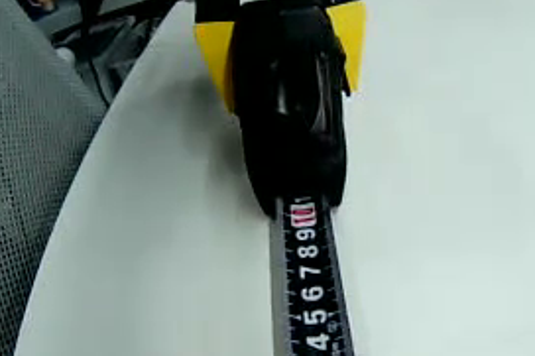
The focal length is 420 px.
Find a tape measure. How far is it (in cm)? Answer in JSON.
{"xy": [313, 329], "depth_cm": 14.1}
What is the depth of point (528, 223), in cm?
17.9
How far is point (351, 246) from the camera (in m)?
0.177
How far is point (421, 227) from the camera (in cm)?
18.1
